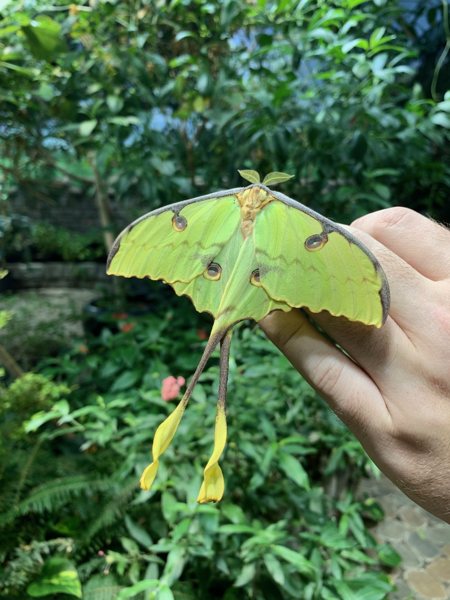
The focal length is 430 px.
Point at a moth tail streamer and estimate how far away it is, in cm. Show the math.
Pixel: (219, 432)
Opposite edges: (210, 501), (232, 327)
Size in the image = sqrt((232 - 210)^2 + (501 - 327)^2) = 175 px
Real size: about 6.7 cm
Distance from the camera = focal length * real size / size in the image = 430 * 6.7 / 175 = 16.5 cm
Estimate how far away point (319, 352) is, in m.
0.208
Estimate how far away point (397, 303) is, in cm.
20.6
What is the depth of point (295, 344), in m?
0.210
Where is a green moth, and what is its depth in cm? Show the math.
Pixel: (246, 276)
Opposite edges: (141, 477), (321, 216)
Size in the image = sqrt((321 - 141)^2 + (477 - 216)^2) = 317 px
Real size: about 13.1 cm
Distance from the camera = focal length * real size / size in the image = 430 * 13.1 / 317 = 17.8 cm
